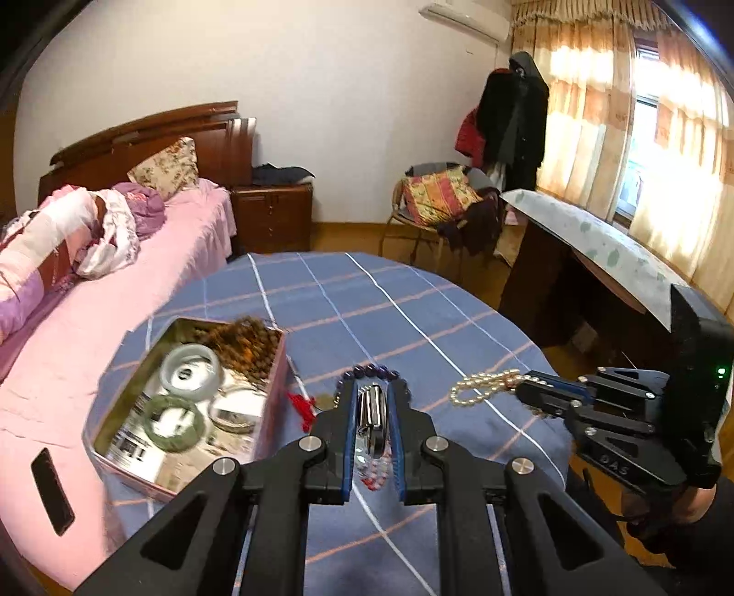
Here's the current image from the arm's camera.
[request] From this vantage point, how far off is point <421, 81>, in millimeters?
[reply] 1607 mm
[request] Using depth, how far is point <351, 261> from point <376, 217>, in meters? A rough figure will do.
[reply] 1.93 m
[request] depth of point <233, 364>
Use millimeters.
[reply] 286 mm
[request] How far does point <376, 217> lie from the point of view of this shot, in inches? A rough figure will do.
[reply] 90 in
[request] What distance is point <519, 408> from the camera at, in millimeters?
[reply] 290 mm
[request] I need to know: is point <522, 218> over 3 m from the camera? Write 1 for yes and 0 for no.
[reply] 0
